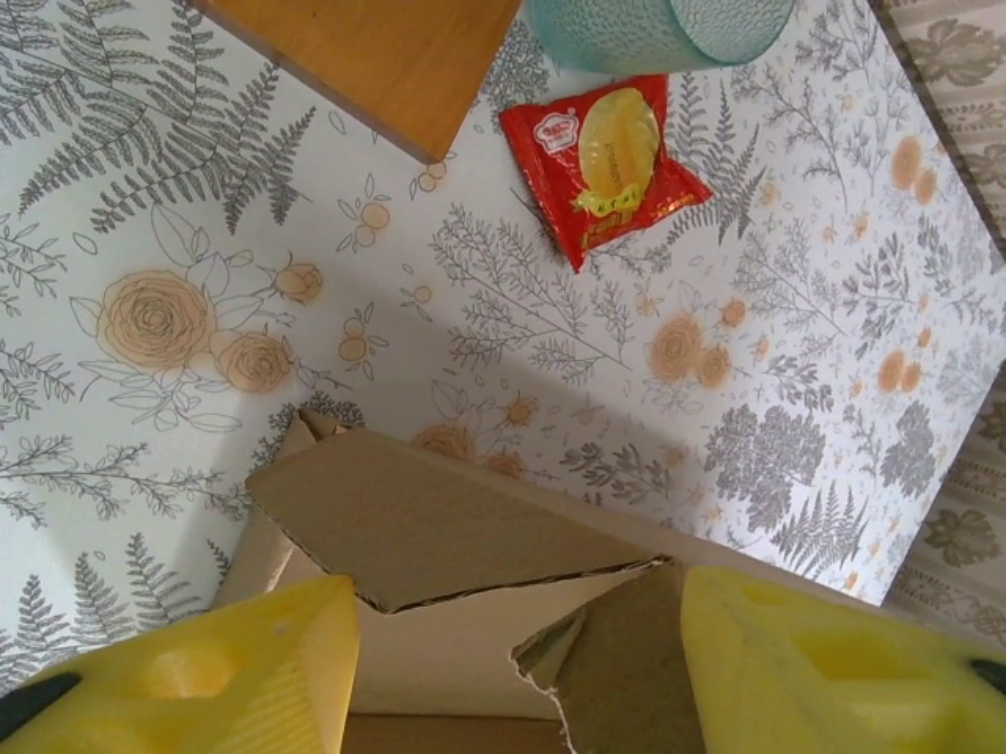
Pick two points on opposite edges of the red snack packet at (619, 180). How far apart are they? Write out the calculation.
Real span ≈ 7.6 cm
Edge pixels: (581, 95), (641, 228)
Apparent span = √((641 - 581)² + (228 - 95)²) = 146 px
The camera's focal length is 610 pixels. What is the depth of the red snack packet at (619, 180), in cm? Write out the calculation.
Distance from the camera = focal length · real span / apparent span = 610 · 7.6 / 146 = 31.8 cm
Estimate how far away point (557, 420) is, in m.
0.36
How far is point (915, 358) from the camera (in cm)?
56.8
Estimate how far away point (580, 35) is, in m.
0.26
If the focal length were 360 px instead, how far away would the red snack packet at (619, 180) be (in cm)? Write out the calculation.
Distance from the camera = focal length · real span / apparent span = 360 · 7.6 / 146 = 18.7 cm
